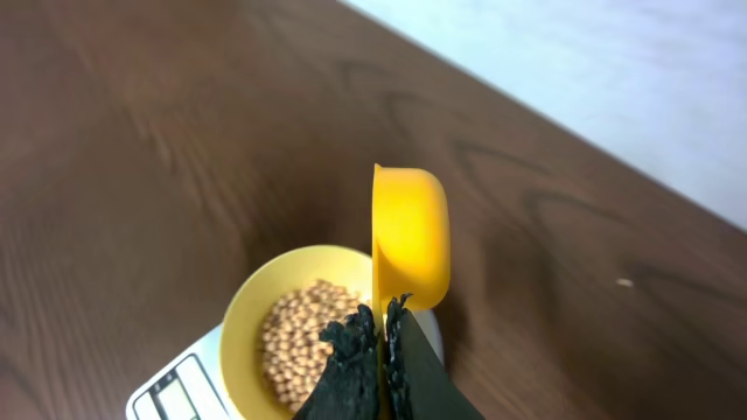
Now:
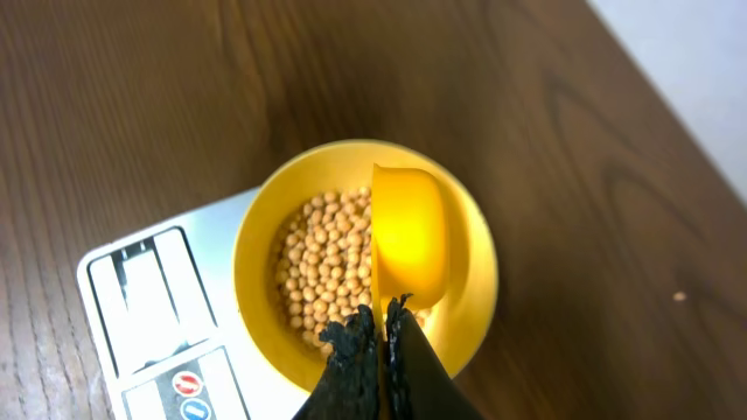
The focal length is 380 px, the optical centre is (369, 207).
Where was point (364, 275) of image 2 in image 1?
[326, 346]
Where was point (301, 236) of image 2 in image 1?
[275, 331]
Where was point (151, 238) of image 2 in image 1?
[174, 369]
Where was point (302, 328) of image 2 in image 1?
[290, 401]
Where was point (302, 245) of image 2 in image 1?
[277, 338]
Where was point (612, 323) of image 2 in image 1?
[571, 324]
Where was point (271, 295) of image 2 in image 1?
[260, 382]
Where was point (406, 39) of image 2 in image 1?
[336, 155]
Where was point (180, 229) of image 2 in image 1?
[193, 355]
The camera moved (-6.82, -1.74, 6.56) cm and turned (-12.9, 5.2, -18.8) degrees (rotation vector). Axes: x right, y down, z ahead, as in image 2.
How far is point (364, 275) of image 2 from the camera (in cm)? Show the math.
Same point in image 1: (326, 346)
Lens distortion: small
Without the rotation = (326, 346) rotated by (12.9, -5.2, 18.8) degrees = (266, 232)
Parallax in x = 266 - 364 = -98 px
Pixels from centre = 266 - 369 = -103 px
Depth = (focal length * move right - pixels from centre * move ahead) / parallax = (380 * (-6.82) - (-103) * 6.56) / (-98) = (-2591.6 - (-675.68)) / (-98) = -1915.92 / (-98) = 19.6 cm
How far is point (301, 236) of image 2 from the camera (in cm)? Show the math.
Same point in image 1: (275, 331)
Lens distortion: small
Without the rotation = (275, 331) rotated by (12.9, -5.2, 18.8) degrees = (221, 204)
Parallax in x = 221 - 301 = -80 px
Pixels from centre = 221 - 369 = -148 px
Depth = (focal length * move right - pixels from centre * move ahead) / parallax = (380 * (-6.82) - (-148) * 6.56) / (-80) = (-2591.6 - (-970.88)) / (-80) = -1620.72 / (-80) = 20.3 cm
